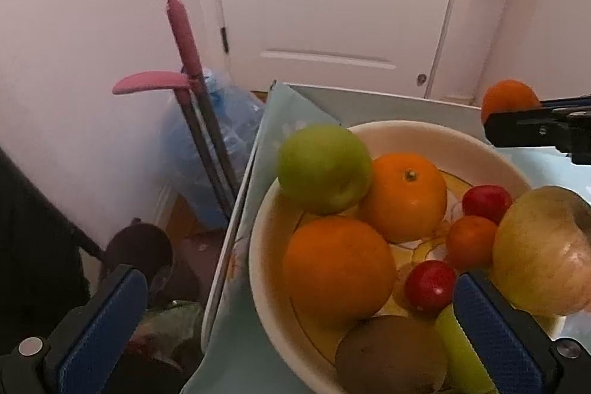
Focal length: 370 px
Can you tell me whether the bowl or the green apple at pixel (467, 376) is closer to the camera?
Answer: the green apple
Ignore everything else; how wide is the green fruit at pixel (325, 173), in centimetres?
Answer: 5.1 centimeters
Where along the depth axis is the small red fruit at pixel (427, 288), counting from the camera, in centimetres?
Answer: 18.5 centimeters
How far would I have to move to get from the small red fruit at pixel (427, 288) to the bowl at pixel (453, 151) in a straight line, in centimetres?
Answer: 11.1 centimeters
I want to know how far the green fruit at pixel (325, 173) is from the camera. Report lengths in centimetres.
Answer: 18.3 centimeters
